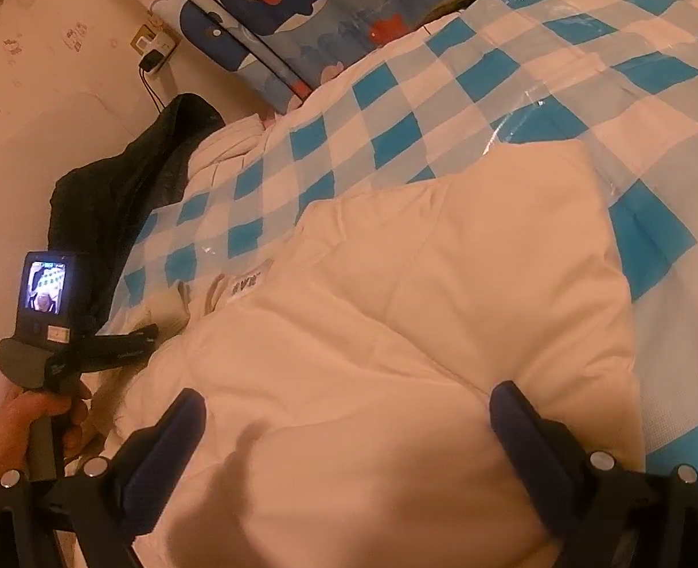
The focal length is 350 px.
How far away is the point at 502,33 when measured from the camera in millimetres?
265

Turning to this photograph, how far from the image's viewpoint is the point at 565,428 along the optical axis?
0.255ft

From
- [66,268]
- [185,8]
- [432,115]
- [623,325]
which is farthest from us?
[185,8]

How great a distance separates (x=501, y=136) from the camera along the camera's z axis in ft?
0.71

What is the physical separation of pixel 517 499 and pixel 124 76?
4.211ft

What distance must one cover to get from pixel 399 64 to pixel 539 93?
222 mm

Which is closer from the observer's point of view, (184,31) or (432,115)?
(432,115)

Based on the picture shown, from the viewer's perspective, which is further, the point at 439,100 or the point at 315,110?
the point at 315,110

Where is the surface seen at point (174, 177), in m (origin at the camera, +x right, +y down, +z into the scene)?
(-0.339, -0.209, 0.606)

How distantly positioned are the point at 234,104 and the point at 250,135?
0.37 m

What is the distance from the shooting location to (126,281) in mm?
517

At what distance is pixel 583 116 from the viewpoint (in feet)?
0.54

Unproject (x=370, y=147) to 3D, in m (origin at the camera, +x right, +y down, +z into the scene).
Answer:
(0.023, -0.143, 0.350)

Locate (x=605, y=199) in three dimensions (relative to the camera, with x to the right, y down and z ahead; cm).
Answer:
(12.0, -4.1, 13.0)

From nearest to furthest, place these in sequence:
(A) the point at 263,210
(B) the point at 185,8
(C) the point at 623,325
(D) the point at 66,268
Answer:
(C) the point at 623,325 < (D) the point at 66,268 < (A) the point at 263,210 < (B) the point at 185,8

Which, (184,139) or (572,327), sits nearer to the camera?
(572,327)

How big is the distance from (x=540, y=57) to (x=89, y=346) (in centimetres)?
46.0

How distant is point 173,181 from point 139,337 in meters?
0.41

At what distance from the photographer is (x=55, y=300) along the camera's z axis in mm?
225

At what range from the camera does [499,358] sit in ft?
0.41

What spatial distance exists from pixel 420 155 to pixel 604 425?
24.9 cm

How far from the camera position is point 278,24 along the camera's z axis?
1.960 feet

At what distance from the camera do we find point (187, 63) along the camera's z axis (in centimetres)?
79.1
